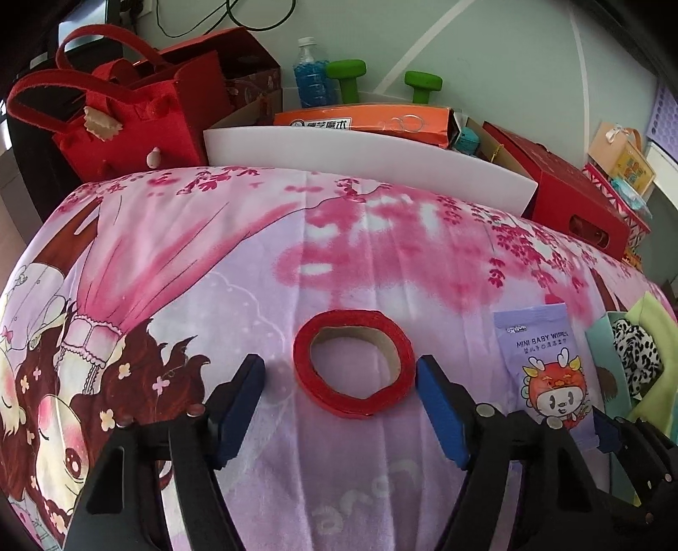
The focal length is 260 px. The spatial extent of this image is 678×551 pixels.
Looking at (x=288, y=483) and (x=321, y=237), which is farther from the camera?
(x=321, y=237)

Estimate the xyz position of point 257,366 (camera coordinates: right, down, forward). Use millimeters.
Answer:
(-35, 33, 108)

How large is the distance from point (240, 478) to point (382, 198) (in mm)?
222

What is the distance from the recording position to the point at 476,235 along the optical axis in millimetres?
199

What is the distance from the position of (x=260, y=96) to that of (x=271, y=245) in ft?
1.218

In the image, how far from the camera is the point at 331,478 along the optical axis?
0.298ft

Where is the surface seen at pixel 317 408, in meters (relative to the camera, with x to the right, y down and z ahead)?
(-0.009, 0.053, 0.110)

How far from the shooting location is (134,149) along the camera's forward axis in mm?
230

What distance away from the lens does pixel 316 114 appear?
0.272 metres

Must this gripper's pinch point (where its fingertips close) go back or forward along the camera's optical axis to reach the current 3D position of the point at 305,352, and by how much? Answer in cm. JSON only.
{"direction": "back", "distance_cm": 1.9}

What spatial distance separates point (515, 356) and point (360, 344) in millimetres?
101

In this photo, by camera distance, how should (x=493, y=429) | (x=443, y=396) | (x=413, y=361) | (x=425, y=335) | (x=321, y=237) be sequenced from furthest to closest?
1. (x=321, y=237)
2. (x=425, y=335)
3. (x=413, y=361)
4. (x=443, y=396)
5. (x=493, y=429)

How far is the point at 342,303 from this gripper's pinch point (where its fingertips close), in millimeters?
32

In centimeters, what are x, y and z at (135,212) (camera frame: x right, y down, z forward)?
(-19.3, -7.6, 18.5)

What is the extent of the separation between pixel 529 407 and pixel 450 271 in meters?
0.107

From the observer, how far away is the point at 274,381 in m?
0.116

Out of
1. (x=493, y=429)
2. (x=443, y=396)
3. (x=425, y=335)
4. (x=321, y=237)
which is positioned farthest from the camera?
(x=321, y=237)

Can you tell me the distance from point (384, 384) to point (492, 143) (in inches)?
17.32

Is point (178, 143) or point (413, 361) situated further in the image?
point (178, 143)

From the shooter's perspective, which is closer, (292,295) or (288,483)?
(288,483)

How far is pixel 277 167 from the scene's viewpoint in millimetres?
262

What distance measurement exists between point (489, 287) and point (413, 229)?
0.073 m

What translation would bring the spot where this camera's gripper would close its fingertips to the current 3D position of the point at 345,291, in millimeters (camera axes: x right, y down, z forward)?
(5, -35, 21)

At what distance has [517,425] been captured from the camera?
0.067 meters

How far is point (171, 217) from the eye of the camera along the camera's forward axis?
0.601 feet

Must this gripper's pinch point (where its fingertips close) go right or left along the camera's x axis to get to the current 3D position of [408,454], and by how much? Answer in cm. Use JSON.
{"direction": "right", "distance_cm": 3.3}

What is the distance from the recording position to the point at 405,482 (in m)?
0.091
